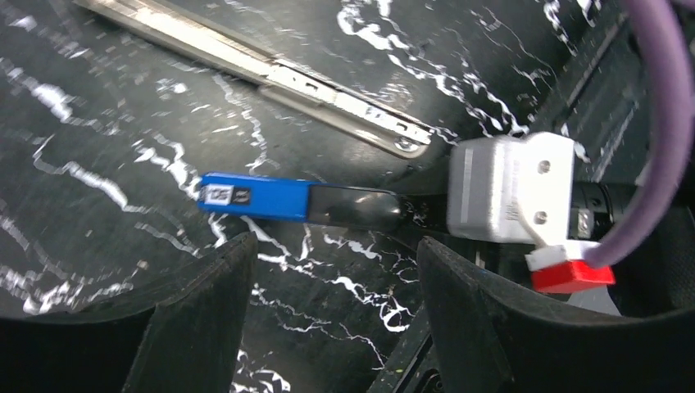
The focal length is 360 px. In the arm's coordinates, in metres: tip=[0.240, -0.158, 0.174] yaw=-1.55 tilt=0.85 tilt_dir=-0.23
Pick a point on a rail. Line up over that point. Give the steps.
Rail: at (270, 70)
Going straight down, the gripper lands at: (297, 216)
Offset right in the image ≈ -0.016 m
Offset up in the image ≈ 0.108 m
Image right, in the arm's axes = (cos(yaw), sin(yaw)) = (cos(-1.55), sin(-1.55)) = (0.021, -1.000)
Image up, in the arm's axes = (-sin(yaw), cos(yaw)) = (1.000, 0.021)
Move = offset right × image right + offset up × image up = -0.016 × (0.021, -1.000) + 0.108 × (1.000, 0.021) = (0.108, 0.018) m
Goal = tip + move = (0.240, -0.158) + (0.108, 0.018) = (0.348, -0.140) m
Distance to move = √(0.108² + 0.018²) = 0.109 m
Lined up already (within 0.02 m)? 0.109 ≥ 0.02, so no
